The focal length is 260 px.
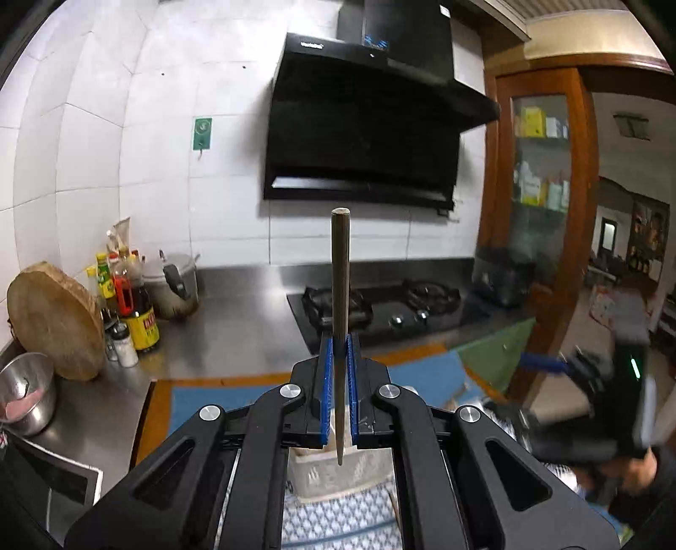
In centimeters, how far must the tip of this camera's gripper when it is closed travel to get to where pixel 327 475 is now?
25.2

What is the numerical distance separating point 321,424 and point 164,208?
3.470 feet

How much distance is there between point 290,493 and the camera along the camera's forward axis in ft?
0.920

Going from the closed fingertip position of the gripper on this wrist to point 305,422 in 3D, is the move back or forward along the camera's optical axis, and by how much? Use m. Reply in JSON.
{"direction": "back", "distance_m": 0.059}

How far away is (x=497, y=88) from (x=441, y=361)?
1546 mm

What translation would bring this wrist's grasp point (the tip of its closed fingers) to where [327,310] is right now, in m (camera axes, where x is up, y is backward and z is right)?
(-0.088, -0.741, -0.045)

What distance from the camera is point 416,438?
0.058 m

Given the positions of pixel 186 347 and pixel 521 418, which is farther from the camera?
pixel 186 347

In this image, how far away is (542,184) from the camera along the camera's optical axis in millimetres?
1008

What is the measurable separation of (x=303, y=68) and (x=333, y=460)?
92.5 cm

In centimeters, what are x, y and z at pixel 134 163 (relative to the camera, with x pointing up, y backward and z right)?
(43.0, -71.4, -81.1)

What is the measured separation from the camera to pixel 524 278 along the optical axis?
0.971 metres

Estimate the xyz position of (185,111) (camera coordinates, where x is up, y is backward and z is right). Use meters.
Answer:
(0.627, -0.728, -0.601)

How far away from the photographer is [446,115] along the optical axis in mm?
893

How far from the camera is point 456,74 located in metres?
1.034

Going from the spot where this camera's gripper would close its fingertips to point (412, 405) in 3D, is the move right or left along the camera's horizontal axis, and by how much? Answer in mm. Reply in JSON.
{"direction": "right", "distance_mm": 22}

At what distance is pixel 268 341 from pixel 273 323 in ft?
0.366

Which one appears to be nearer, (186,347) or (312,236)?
(186,347)

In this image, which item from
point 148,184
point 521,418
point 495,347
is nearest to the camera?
point 521,418

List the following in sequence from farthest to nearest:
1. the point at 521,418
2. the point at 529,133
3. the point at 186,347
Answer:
the point at 529,133 > the point at 186,347 > the point at 521,418

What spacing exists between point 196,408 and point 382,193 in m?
1.001

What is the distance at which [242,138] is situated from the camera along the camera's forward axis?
2.790 ft

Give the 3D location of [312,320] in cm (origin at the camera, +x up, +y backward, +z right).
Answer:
(-15.6, -86.6, -9.8)

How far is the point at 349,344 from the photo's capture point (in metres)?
0.112

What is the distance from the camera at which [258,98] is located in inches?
32.07

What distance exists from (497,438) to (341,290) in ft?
0.247

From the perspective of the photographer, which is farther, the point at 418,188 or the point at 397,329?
the point at 418,188
